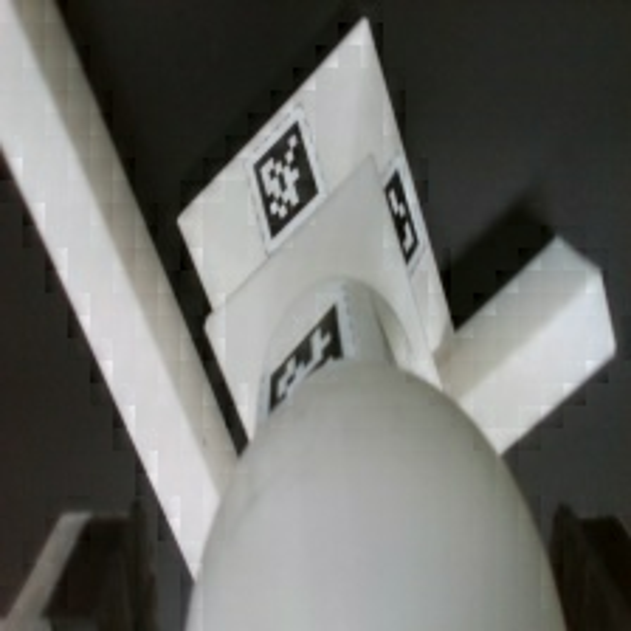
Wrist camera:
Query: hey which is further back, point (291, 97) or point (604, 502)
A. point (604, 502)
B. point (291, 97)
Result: A
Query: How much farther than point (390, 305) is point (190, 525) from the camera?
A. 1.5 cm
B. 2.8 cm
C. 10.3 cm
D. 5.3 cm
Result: D
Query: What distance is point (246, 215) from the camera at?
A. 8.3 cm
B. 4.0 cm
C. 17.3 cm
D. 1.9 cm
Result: C
